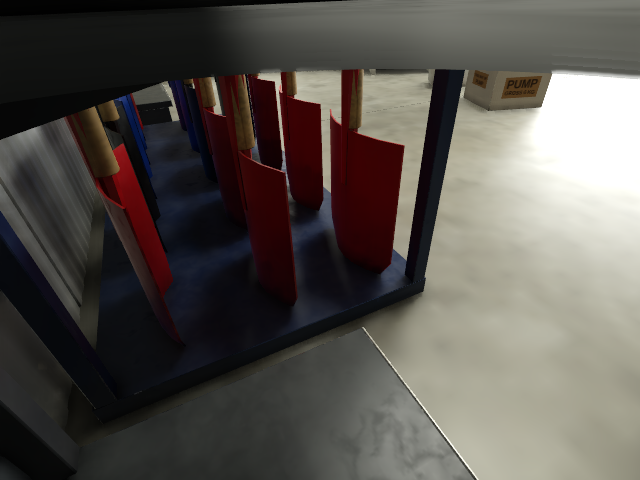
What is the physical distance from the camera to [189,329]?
61.7 cm

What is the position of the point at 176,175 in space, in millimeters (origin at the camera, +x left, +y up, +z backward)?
(493, 222, -1167)

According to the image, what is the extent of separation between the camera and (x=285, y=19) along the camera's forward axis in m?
0.062

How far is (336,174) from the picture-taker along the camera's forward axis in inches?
27.64

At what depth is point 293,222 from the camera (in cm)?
89.9

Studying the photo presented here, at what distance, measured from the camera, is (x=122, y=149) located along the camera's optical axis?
22.74 inches

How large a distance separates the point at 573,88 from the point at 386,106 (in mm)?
1253

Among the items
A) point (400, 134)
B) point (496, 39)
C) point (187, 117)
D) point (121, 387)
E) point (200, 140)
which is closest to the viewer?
point (496, 39)

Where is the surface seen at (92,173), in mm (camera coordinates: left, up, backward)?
(310, 91, -463)

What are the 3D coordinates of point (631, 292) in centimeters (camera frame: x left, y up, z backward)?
(-65.1, -11.0, -71.0)

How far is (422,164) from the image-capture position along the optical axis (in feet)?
1.868

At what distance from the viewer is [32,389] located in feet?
1.528

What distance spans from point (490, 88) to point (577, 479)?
5.930 feet

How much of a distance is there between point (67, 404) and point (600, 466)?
0.790 metres

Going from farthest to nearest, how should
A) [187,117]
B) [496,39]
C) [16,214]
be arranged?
1. [187,117]
2. [16,214]
3. [496,39]

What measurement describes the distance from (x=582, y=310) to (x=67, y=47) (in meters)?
0.857

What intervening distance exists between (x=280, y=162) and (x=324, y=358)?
0.793m

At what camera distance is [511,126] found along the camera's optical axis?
159.2cm

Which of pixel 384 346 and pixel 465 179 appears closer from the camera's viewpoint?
pixel 384 346

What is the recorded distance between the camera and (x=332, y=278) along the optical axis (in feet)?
2.348

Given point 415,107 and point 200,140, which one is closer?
point 200,140

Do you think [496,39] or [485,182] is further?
[485,182]

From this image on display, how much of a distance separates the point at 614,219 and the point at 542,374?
636 mm
